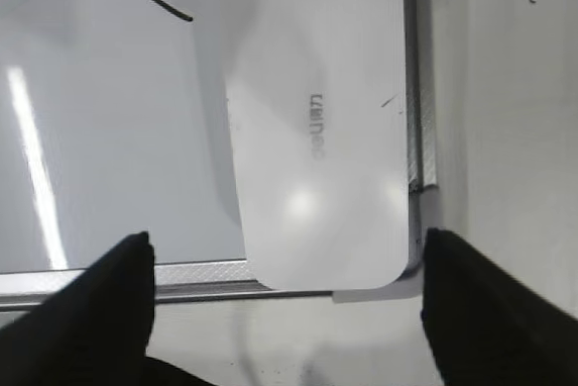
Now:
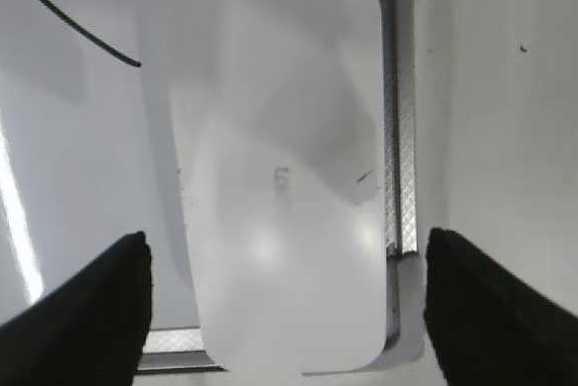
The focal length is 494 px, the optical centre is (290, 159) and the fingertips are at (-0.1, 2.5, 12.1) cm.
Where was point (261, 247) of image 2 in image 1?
[297, 175]
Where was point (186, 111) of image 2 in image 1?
[232, 45]
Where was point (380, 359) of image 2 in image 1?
[400, 286]
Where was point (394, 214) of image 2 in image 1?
[416, 152]
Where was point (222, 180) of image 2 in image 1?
[263, 107]
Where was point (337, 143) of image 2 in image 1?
[364, 71]
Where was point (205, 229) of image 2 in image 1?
[249, 153]
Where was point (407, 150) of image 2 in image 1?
[426, 91]
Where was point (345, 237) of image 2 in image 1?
[371, 164]
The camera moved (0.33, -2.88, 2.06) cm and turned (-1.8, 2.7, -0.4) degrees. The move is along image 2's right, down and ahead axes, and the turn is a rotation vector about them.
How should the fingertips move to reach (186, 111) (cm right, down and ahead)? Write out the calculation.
Match in image 1: (232, 45)
Lens distortion: small
Corrected for the turn = (232, 45) rotated by (1.8, -2.7, 0.4) degrees = (209, 27)
Disparity in y = 27 − 111 = -84 px
Pixels from centre = 27 − 159 = -132 px
Depth = (focal length × move down − pixels from centre × move ahead) ÷ disparity = (494 × (-2.88) − (-132) × 2.06) ÷ (-84) = (-1422.72 − (-271.92)) ÷ (-84) = -1150.8 ÷ (-84) = 13.7 cm
Right of the camera = (x − centre x) × depth ÷ focal length = (186 − 290) × 13.7 ÷ 494 = -2.9 cm
Down from the camera = (y − centre y) × depth ÷ focal length = (111 − 159) × 13.7 ÷ 494 = -1.3 cm
From the fingertips = (right, down, depth) − fingertips = (-2.9, -1.3, 13.7) − (-0.1, 2.5, 12.1) = (-2.8, -3.8, 1.6) cm
Between the fingers? no
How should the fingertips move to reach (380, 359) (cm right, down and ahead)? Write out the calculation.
Match in image 1: (400, 286)
Lens distortion: small
Corrected for the turn = (400, 286) rotated by (1.8, -2.7, 0.4) degrees = (374, 269)
Disparity in y = 269 − 359 = -90 px
Pixels from centre = 269 − 159 = 110 px
Depth = (focal length × move down − pixels from centre × move ahead) ÷ disparity = (494 × (-2.88) − 110 × 2.06) ÷ (-90) = (-1422.72 − 226.6) ÷ (-90) = -1649.32 ÷ (-90) = 18.3 cm
Right of the camera = (x − centre x) × depth ÷ focal length = (380 − 290) × 18.3 ÷ 494 = 3.3 cm
Down from the camera = (y − centre y) × depth ÷ focal length = (359 − 159) × 18.3 ÷ 494 = 7.4 cm
From the fingertips = (right, down, depth) − fingertips = (3.3, 7.4, 18.3) − (-0.1, 2.5, 12.1) = (3.4, 4.9, 6.2) cm
Between the fingers? no
